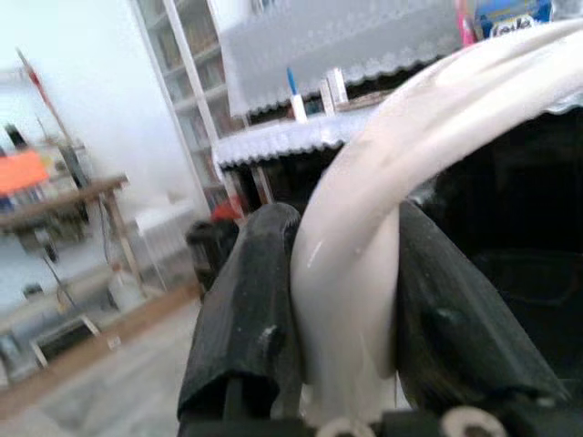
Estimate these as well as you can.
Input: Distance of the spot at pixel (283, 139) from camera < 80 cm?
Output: no
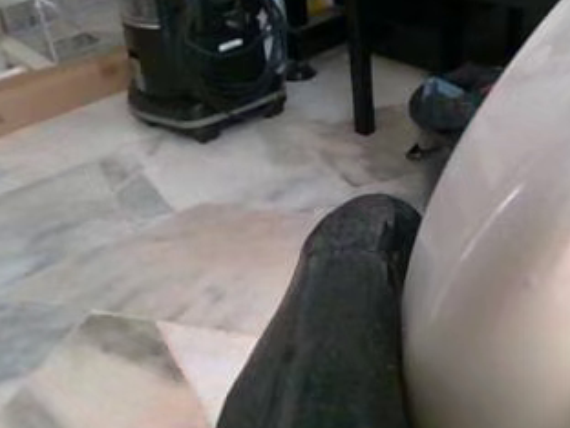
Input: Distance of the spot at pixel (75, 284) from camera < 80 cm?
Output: no
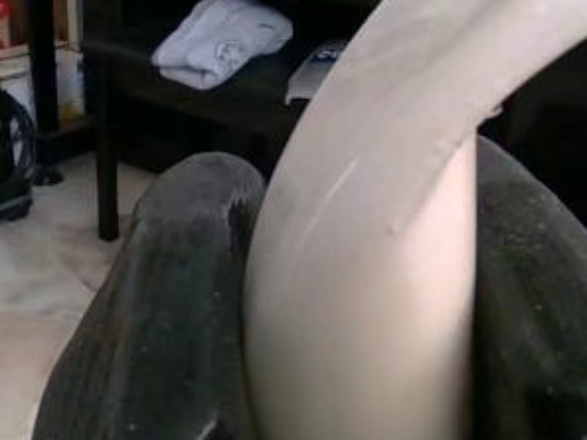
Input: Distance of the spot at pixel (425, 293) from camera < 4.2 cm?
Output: no
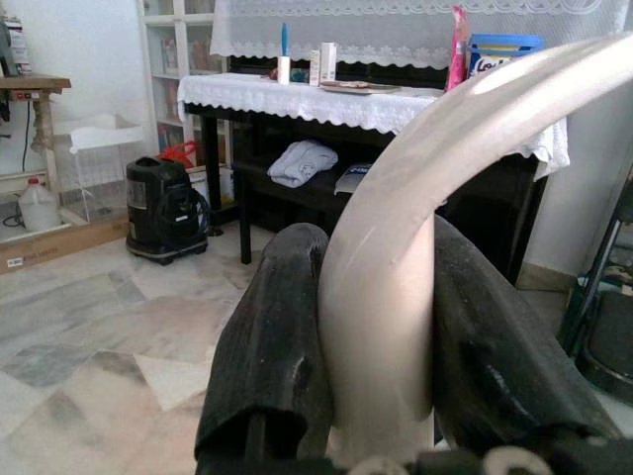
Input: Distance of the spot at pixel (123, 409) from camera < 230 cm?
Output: yes
